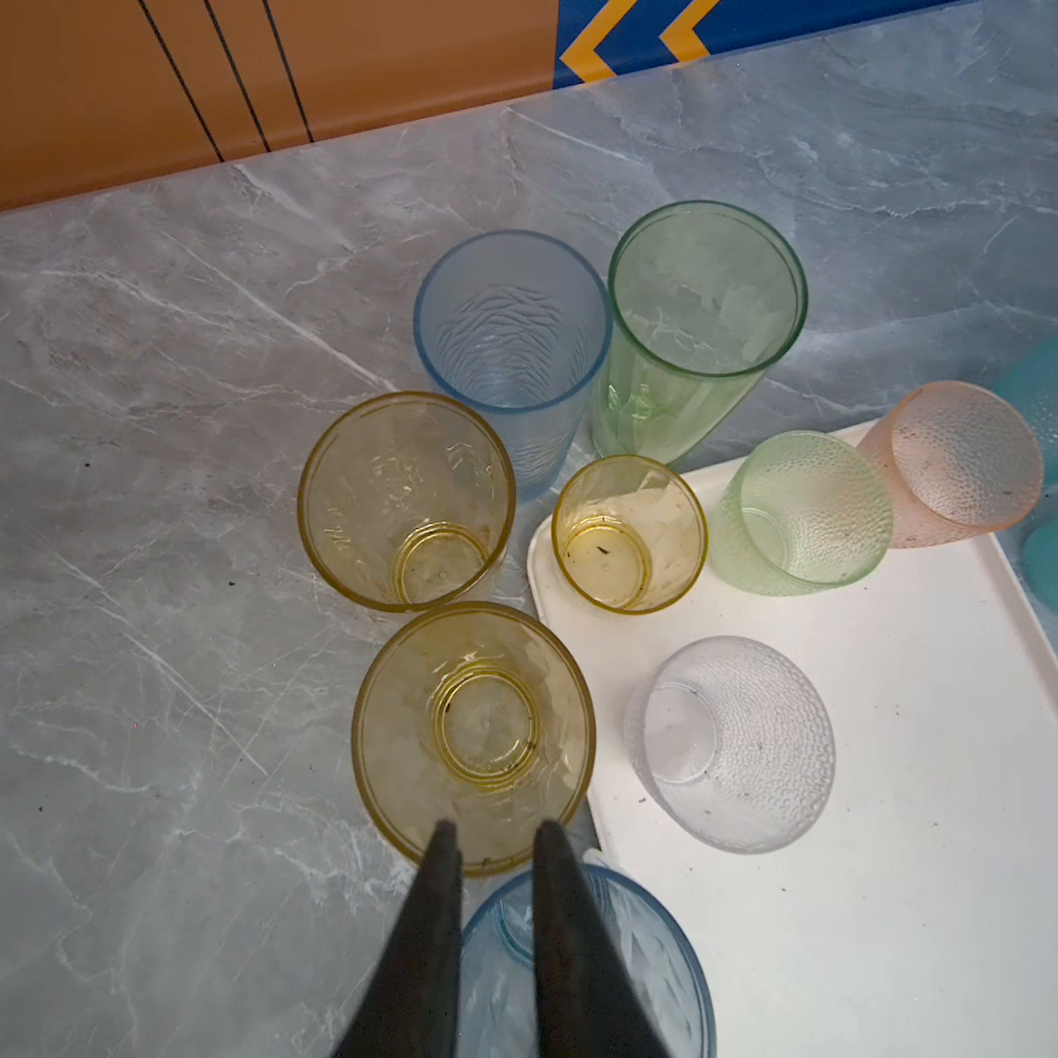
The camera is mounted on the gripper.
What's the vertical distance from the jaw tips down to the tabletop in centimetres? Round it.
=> Approximately 25 centimeters
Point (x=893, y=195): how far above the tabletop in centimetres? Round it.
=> Approximately 0 centimeters
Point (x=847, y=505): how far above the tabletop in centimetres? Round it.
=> Approximately 8 centimeters
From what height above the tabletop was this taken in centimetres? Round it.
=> Approximately 35 centimeters
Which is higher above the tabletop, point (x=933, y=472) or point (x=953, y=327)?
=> Point (x=933, y=472)
